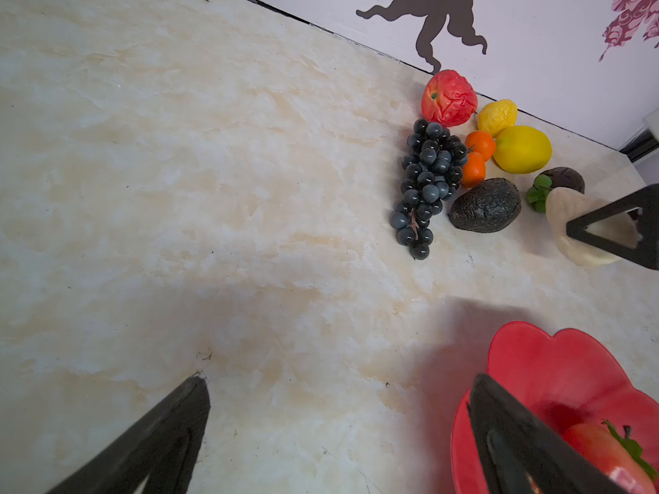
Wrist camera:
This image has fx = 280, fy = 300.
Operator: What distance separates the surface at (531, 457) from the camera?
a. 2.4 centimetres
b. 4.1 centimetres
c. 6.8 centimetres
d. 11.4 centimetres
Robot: c
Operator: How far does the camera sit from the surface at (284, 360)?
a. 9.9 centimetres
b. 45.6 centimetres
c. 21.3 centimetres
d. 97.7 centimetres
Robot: c
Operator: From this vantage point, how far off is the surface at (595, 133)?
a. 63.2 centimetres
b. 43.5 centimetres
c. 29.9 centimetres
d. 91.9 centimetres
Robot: a
